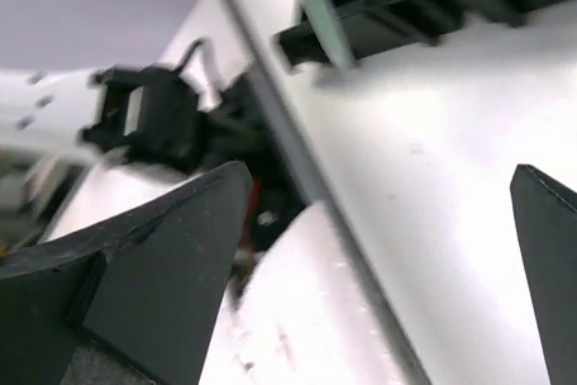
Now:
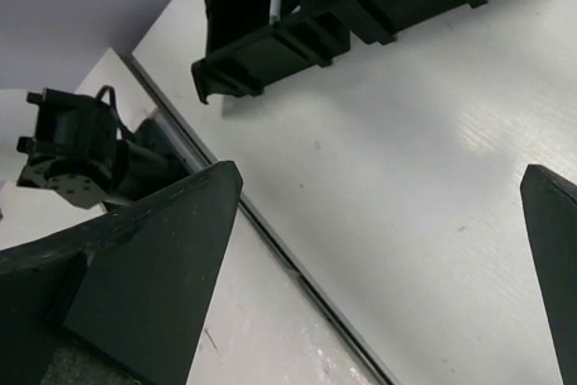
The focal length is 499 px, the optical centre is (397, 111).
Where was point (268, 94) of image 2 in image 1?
[366, 68]
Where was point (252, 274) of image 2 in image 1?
[332, 285]
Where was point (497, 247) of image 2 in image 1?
out of view
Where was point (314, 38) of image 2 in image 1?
[420, 13]
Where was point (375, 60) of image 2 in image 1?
[499, 42]
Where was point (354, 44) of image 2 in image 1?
[473, 22]
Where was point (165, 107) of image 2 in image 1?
[261, 62]
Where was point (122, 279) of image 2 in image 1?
on the gripper
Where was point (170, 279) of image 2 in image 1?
on the gripper
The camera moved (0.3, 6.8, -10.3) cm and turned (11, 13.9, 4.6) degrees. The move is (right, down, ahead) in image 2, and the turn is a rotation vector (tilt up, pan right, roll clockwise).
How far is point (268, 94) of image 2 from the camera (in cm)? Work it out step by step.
Match in image 1: (366, 68)
Lens distortion: small
Without the rotation = (366, 68) rotated by (-11, -13.9, -4.6) degrees = (240, 173)
Parallax in y = 173 - 94 = 79 px
Pixels from centre = 173 - 111 = 62 px
Depth = (focal length * move down - pixels from centre * move ahead) / parallax = (499 * 6.8 - 62 * (-10.3)) / 79 = (3393.2 - (-638.6)) / 79 = 4031.8 / 79 = 51.0 cm
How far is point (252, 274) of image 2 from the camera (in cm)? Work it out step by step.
Match in image 1: (332, 285)
Lens distortion: small
Without the rotation = (332, 285) rotated by (-11, -13.9, -4.6) degrees = (210, 429)
Parallax in y = 429 - 274 = 155 px
Pixels from centre = 429 - 111 = 318 px
Depth = (focal length * move down - pixels from centre * move ahead) / parallax = (499 * 6.8 - 318 * (-10.3)) / 155 = (3393.2 - (-3275.4)) / 155 = 6668.6 / 155 = 43.0 cm
